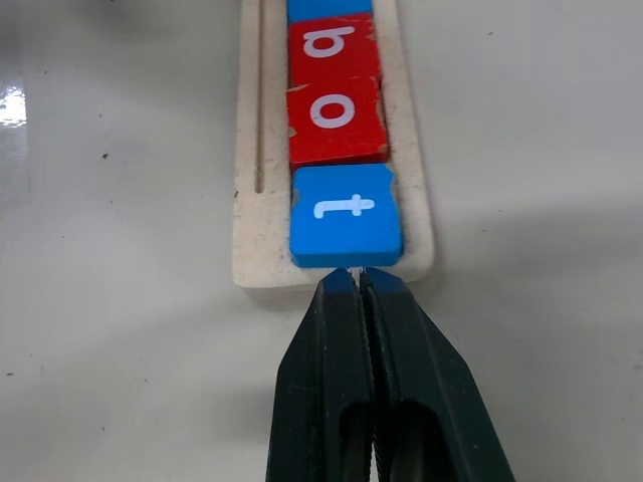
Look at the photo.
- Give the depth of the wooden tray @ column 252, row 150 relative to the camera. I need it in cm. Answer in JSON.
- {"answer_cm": 13.5}
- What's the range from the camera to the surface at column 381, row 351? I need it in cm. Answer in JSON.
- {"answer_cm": 6.6}
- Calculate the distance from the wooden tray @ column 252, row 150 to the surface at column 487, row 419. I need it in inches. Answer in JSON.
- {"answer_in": 4.2}
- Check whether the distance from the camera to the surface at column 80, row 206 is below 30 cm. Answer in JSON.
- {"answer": true}
